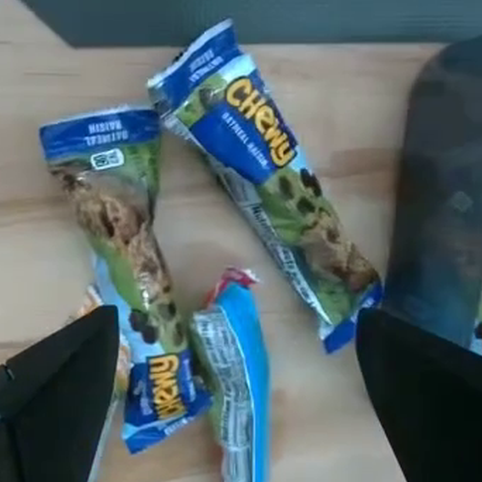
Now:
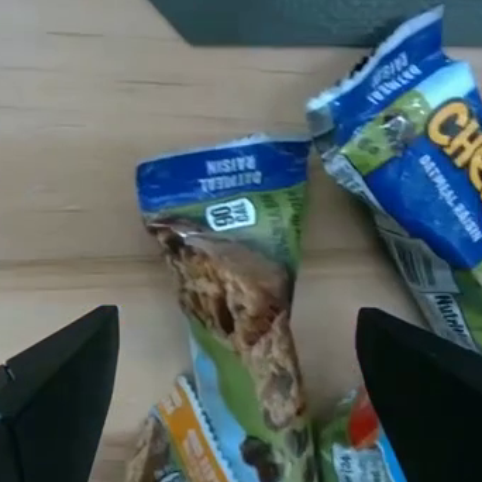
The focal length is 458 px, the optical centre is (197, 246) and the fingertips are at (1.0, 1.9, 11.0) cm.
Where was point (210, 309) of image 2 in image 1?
[97, 222]
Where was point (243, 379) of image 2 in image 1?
[124, 269]
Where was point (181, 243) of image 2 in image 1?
[74, 179]
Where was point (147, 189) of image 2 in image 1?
[47, 145]
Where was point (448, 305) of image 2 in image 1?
[260, 213]
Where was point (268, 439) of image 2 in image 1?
[146, 309]
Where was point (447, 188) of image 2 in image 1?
[242, 132]
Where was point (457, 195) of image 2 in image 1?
[248, 137]
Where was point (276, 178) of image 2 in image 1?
[138, 135]
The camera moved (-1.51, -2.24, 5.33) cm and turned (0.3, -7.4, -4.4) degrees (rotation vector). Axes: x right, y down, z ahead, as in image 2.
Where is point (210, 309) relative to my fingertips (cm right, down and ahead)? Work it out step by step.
Same point in image 1: (97, 222)
Lens distortion: small
Corrected for the turn = (97, 222) rotated by (-0.3, 7.4, 4.4) degrees = (160, 220)
Disparity in y = 220 - 309 = -89 px
Pixels from centre = 220 - 246 = -26 px
Depth = (focal length * move down - pixels from centre * move ahead) / disparity = (458 * (-2.24) - (-26) * 5.33) / (-89) = (-1025.92 - (-138.58)) / (-89) = -887.34 / (-89) = 10.0 cm
Right of the camera = (x - centre x) * depth / focal length = (210 - 197) * 10.0 / 458 = 0.3 cm
Down from the camera = (y - centre y) * depth / focal length = (309 - 246) * 10.0 / 458 = 1.4 cm
Offset = (right, down, depth) - fingertips = (0.3, 1.4, 10.0) - (1.0, 1.9, 11.0) = (-0.7, -0.5, -1.0) cm
Would the fingertips close on that exact spot? yes
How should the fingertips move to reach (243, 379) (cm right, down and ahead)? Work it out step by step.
Same point in image 1: (124, 269)
Lens distortion: small
Corrected for the turn = (124, 269) rotated by (-0.3, 7.4, 4.4) degrees = (182, 268)
Disparity in y = 268 - 379 = -111 px
Pixels from centre = 268 - 246 = 22 px
Depth = (focal length * move down - pixels from centre * move ahead) / disparity = (458 * (-2.24) - 22 * 5.33) / (-111) = (-1025.92 - 117.26) / (-111) = -1143.18 / (-111) = 10.3 cm
Right of the camera = (x - centre x) * depth / focal length = (243 - 197) * 10.3 / 458 = 1.0 cm
Down from the camera = (y - centre y) * depth / focal length = (379 - 246) * 10.3 / 458 = 3.0 cm
Offset = (right, down, depth) - fingertips = (1.0, 3.0, 10.3) - (1.0, 1.9, 11.0) = (0.0, 1.1, -0.7) cm
Would the fingertips close on that exact spot? yes
